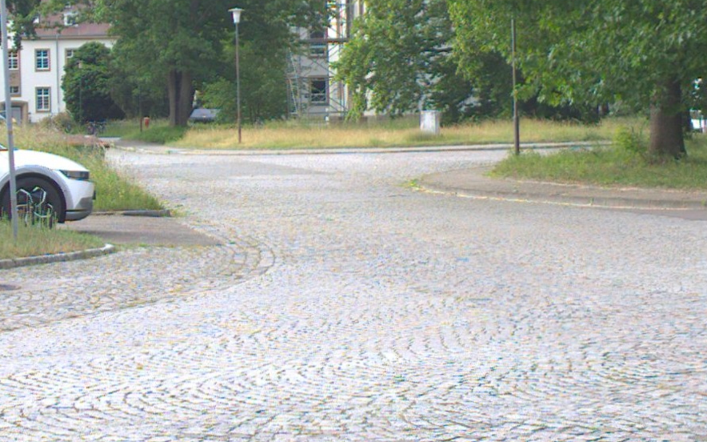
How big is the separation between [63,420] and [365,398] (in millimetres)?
1712

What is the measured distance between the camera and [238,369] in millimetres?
15734

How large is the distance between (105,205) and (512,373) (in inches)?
741

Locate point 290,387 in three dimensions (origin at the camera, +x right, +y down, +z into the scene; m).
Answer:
(-0.34, 0.90, 14.97)

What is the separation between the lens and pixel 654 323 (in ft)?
62.8

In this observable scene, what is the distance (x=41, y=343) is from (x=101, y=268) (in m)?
8.82

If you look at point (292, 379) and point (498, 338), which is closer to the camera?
point (292, 379)

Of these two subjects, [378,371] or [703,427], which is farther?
[378,371]

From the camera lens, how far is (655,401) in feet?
47.3

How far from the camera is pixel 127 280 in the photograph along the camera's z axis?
86.2ft

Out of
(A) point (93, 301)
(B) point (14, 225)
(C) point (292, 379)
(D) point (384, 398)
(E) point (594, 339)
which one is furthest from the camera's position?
(B) point (14, 225)

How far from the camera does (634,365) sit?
52.5 feet

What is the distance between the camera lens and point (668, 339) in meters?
17.8

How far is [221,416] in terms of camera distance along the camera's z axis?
543 inches

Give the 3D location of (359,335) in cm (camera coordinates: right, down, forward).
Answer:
(4, 77, 1839)

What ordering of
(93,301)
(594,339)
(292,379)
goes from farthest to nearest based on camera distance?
(93,301)
(594,339)
(292,379)

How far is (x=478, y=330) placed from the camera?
61.1 ft

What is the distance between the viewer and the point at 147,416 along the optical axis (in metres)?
13.7

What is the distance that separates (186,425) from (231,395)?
1.27 m

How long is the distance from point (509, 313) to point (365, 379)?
485 cm

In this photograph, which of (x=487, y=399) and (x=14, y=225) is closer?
(x=487, y=399)

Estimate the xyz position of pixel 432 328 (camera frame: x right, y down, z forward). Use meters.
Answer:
(0.54, 0.73, 18.86)

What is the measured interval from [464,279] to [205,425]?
11.6 m
